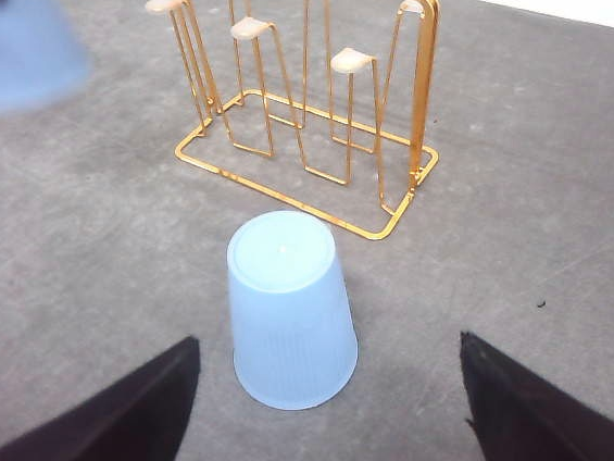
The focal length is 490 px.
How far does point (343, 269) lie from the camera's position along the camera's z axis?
0.38 metres

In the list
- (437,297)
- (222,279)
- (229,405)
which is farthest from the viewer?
(222,279)

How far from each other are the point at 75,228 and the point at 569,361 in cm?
39.1

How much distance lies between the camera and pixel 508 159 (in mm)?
449

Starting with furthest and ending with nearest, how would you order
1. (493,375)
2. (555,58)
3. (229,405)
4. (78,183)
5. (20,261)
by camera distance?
1. (555,58)
2. (78,183)
3. (20,261)
4. (229,405)
5. (493,375)

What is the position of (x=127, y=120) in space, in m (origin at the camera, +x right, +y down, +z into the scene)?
(-0.186, -0.115, 0.523)

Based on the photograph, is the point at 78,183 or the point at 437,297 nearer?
the point at 437,297

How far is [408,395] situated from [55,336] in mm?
246

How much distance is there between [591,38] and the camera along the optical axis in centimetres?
58.2

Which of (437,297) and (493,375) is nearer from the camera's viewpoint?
(493,375)

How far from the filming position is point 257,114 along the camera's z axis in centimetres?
51.8

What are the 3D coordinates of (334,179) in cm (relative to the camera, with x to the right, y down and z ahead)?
(2.5, -4.6, 44.2)

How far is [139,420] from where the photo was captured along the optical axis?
3.65 inches

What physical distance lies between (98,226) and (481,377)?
38.3 centimetres

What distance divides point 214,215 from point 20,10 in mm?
199

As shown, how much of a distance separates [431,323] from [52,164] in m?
0.38

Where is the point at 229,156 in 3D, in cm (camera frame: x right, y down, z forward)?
(-7.4, -7.2, 47.7)

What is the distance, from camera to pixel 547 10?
0.63 meters

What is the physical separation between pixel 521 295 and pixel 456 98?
25.1 centimetres

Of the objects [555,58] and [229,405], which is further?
[555,58]

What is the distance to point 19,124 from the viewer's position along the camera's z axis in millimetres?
528

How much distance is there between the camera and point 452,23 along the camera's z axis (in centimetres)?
62.5

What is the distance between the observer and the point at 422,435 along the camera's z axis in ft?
0.96
